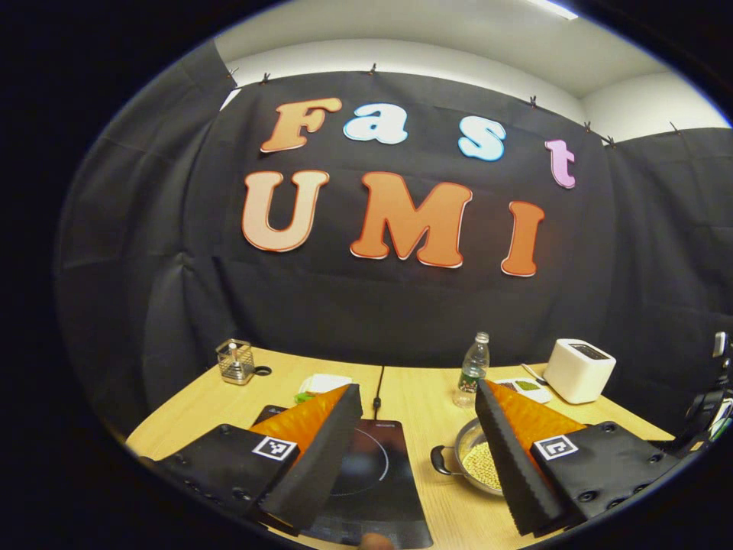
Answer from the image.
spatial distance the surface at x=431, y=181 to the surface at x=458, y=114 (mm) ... 344
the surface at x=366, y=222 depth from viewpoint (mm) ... 677
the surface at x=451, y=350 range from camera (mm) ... 701
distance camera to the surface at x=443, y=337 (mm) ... 694
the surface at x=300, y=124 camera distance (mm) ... 691
